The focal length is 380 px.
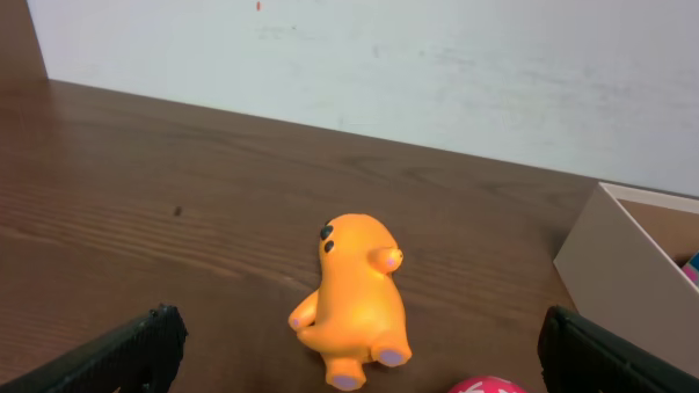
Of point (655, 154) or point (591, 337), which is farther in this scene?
point (655, 154)

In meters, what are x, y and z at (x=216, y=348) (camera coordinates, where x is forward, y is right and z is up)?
(0.264, -0.093, -0.106)

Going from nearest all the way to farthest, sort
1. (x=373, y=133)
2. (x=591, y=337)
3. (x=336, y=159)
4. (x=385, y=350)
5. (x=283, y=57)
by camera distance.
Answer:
1. (x=591, y=337)
2. (x=385, y=350)
3. (x=336, y=159)
4. (x=283, y=57)
5. (x=373, y=133)

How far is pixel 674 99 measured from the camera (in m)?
0.53

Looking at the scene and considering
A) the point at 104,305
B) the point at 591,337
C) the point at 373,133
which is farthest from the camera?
the point at 373,133

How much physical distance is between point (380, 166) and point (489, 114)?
0.641ft

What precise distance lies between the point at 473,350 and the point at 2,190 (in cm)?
46.5

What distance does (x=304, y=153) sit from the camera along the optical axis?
1.744 feet

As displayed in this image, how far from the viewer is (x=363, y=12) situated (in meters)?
0.52

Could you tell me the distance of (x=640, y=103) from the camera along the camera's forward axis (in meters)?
0.54

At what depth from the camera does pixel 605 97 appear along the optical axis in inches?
21.36

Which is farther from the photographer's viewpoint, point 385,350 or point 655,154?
point 655,154

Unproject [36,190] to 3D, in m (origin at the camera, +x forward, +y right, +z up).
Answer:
(0.381, -0.316, 0.006)

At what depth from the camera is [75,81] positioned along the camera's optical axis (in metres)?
0.63

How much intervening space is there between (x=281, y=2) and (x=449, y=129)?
312 millimetres

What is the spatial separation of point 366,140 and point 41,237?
422 mm

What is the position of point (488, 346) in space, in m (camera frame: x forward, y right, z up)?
(0.298, 0.111, -0.119)

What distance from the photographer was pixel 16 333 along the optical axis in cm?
25.2

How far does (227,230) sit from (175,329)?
0.941 ft

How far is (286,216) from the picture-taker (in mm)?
405

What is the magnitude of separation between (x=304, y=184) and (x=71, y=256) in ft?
0.79

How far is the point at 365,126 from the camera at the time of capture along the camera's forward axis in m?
0.61

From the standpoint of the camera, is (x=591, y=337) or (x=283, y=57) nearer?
(x=591, y=337)
